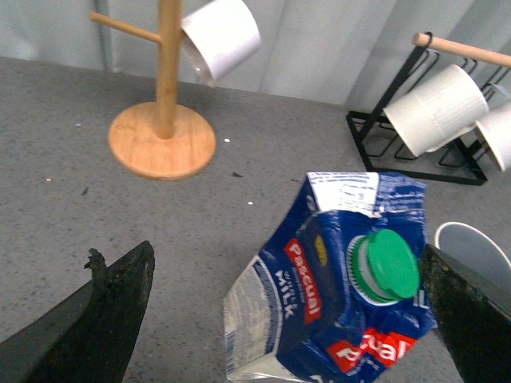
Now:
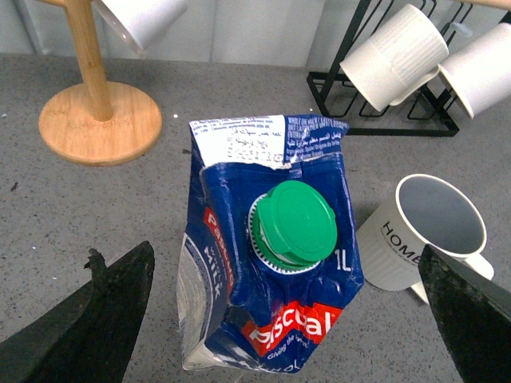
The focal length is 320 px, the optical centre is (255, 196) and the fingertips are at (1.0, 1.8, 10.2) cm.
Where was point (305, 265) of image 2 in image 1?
[395, 300]
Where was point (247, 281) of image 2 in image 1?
[353, 308]
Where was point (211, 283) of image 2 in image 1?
[279, 303]
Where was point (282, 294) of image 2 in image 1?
[367, 321]
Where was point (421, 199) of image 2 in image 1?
[456, 245]
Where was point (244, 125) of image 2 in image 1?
[349, 179]
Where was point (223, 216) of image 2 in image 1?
[334, 253]
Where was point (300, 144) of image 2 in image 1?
[387, 197]
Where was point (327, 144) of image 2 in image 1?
[411, 200]
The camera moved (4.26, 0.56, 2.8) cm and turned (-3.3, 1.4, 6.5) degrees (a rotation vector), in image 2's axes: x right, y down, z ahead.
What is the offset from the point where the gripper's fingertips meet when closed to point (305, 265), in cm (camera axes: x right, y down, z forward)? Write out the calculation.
In image 1: (395, 300)
Lens distortion: small
Without the rotation = (395, 300) rotated by (3.3, -1.4, -6.5) degrees = (393, 264)
Disparity in x = 393 - 305 = 88 px
Pixels from centre = 393 - 255 = 138 px
Depth = (focal length × move right - pixels from centre × move ahead) / disparity = (320 × 4.26 - 138 × 2.8) / 88 = (1363.2 - 386.4) / 88 = 976.8 / 88 = 11.1 cm
Right of the camera = (x - centre x) × depth / focal length = (305 - 255) × 11.1 / 320 = 1.7 cm
Down from the camera = (y - centre y) × depth / focal length = (265 - 196) × 11.1 / 320 = 2.4 cm
Offset = (right, down, depth) - fingertips = (1.7, 2.4, 11.1) - (1.0, 1.8, 10.2) = (0.7, 0.6, 0.9) cm
Between the fingers? maybe
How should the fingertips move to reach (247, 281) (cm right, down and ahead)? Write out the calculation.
In image 1: (353, 308)
Lens distortion: small
Without the rotation = (353, 308) rotated by (3.3, -1.4, -6.5) degrees = (354, 276)
Disparity in x = 354 - 247 = 107 px
Pixels from centre = 354 - 255 = 99 px
Depth = (focal length × move right - pixels from centre × move ahead) / disparity = (320 × 4.26 - 99 × 2.8) / 107 = (1363.2 - 277.2) / 107 = 1086 / 107 = 10.1 cm
Right of the camera = (x - centre x) × depth / focal length = (247 - 255) × 10.1 / 320 = -0.3 cm
Down from the camera = (y - centre y) × depth / focal length = (281 - 196) × 10.1 / 320 = 2.7 cm
Offset = (right, down, depth) - fingertips = (-0.3, 2.7, 10.1) - (1.0, 1.8, 10.2) = (-1.3, 0.9, -0.1) cm
Between the fingers? yes
